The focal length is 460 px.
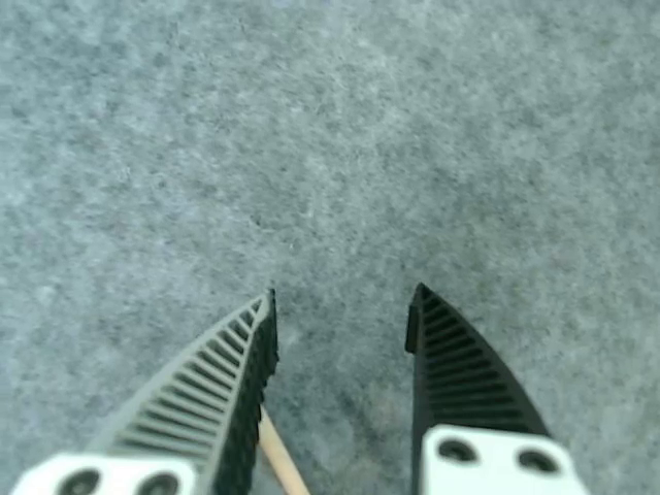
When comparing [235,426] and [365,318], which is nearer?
[235,426]

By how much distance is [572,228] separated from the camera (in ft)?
0.49

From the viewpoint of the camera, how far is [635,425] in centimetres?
15.6

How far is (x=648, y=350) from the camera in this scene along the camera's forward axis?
15.6 centimetres

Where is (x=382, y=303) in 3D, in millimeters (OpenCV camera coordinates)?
(16, 16, 136)

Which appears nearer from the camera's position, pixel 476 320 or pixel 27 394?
pixel 27 394

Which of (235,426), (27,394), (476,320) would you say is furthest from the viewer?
(476,320)

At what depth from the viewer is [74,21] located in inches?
4.64

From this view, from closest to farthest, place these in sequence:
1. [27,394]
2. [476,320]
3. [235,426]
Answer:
[235,426] → [27,394] → [476,320]

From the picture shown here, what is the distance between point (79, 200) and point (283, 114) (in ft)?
0.19

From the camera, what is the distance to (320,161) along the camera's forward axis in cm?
13.2

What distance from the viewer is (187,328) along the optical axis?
125mm

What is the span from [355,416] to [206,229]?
0.223 ft

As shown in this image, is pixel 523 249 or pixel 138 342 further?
pixel 523 249

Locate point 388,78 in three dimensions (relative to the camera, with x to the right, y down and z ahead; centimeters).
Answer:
(1.7, -5.0, 13.5)

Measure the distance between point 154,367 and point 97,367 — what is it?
0.01m

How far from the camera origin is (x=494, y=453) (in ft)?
0.24

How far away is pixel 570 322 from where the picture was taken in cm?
15.0

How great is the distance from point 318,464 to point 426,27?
130 mm

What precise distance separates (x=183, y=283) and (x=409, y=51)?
9.2 cm

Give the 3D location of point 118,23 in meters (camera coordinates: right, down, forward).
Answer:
(-0.054, -0.058, 0.120)

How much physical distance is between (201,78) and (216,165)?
0.02 m

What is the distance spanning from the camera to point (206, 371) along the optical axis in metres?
0.10
